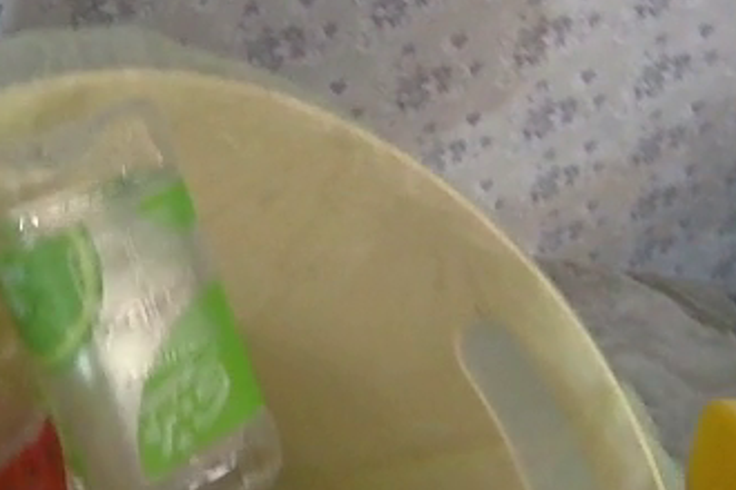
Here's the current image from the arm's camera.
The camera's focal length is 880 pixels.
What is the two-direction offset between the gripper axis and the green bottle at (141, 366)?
0.040 meters to the left, then 0.088 meters down
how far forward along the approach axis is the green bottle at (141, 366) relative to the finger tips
0.113 meters
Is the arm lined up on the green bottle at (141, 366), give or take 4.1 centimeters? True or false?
False
